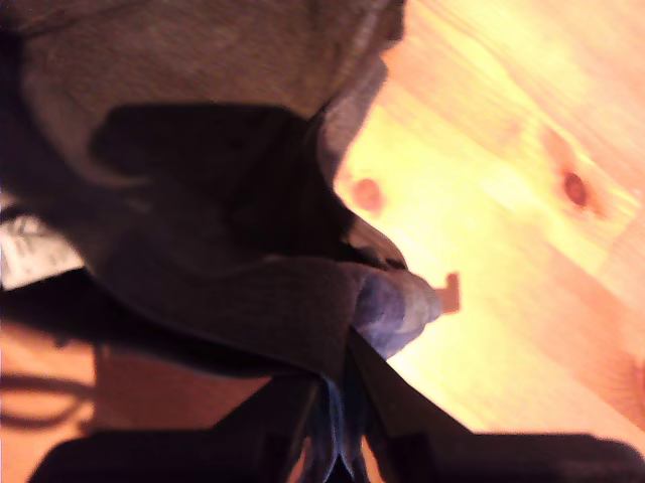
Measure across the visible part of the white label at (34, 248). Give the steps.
Real size ≈ 2.6 cm
Edge pixels: (24, 216), (44, 277)
Apparent size = √((44 − 24)² + (277 − 216)²) = 64 px
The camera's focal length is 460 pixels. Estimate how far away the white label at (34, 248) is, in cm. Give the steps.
Distance = focal length × real size ÷ apparent size = 460 × 2.6 ÷ 64 = 18.7 cm
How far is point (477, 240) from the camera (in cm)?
22.8
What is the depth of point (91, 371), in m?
0.206
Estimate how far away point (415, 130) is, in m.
0.225
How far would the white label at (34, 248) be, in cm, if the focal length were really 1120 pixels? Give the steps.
Distance = focal length × real size ÷ apparent size = 1120 × 2.6 ÷ 64 = 45.5 cm
